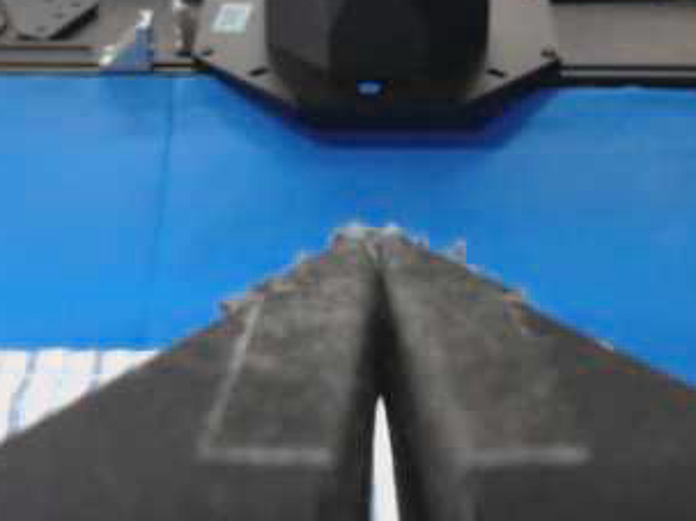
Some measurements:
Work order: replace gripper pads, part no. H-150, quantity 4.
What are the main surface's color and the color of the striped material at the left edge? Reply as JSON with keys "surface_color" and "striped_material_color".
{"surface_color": "blue", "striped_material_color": "white with blue stripes"}
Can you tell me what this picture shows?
Two dark gripper fingers with worn, ragged edges reach over a bright blue surface toward a black piece of equipment at the top.
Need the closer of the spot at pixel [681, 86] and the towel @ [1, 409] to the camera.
The towel @ [1, 409] is the nearer one.
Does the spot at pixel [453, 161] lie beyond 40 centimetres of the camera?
yep
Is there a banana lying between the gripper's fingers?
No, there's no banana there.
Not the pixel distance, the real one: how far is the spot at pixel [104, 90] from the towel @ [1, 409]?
About 27.2 centimetres apart.
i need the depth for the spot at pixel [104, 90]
That's 79.6 centimetres.
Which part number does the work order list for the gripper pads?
H-150
